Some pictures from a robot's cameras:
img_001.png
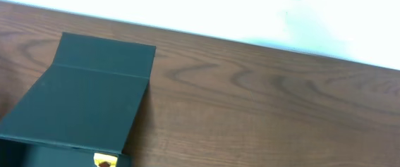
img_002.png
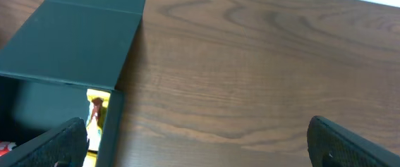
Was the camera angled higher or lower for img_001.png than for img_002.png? higher
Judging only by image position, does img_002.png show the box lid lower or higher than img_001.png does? higher
